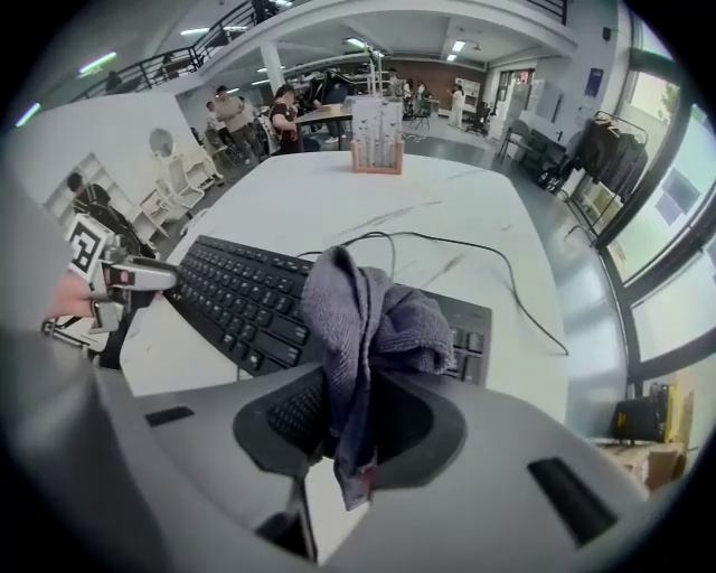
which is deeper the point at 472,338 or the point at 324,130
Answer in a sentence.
Of the point at 472,338 and the point at 324,130, the one farther from the camera is the point at 324,130.
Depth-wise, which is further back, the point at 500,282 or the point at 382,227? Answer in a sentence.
Of the point at 500,282 and the point at 382,227, the camera is farther from the point at 382,227.
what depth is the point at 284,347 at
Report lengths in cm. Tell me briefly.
The depth of the point at 284,347 is 13.2 centimeters.
